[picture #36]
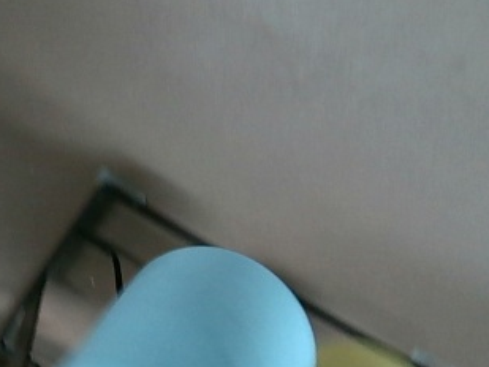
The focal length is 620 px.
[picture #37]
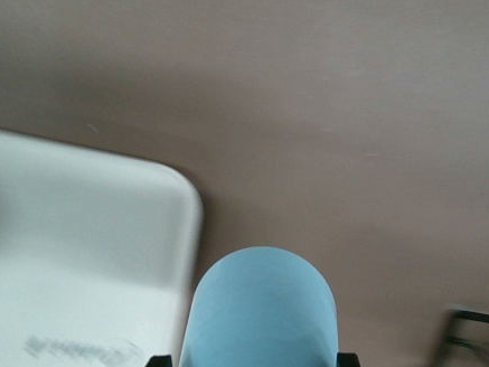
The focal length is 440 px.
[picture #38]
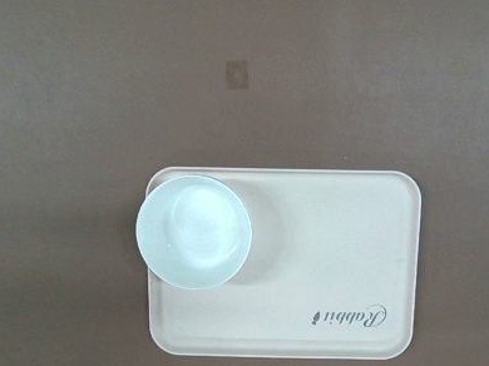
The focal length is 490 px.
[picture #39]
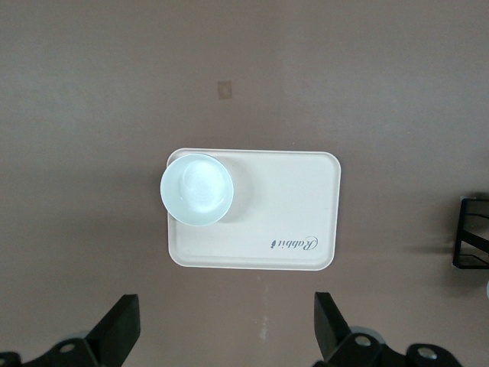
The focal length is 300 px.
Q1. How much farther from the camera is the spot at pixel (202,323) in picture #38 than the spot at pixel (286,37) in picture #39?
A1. 0.081 m

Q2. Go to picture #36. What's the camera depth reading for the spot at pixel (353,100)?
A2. 0.316 m

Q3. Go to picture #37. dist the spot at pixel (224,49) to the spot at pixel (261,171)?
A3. 0.089 m

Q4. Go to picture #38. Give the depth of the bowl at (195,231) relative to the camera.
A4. 0.544 m

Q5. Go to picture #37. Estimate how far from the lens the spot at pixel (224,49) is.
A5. 0.303 m

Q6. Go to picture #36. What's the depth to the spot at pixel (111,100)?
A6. 0.290 m

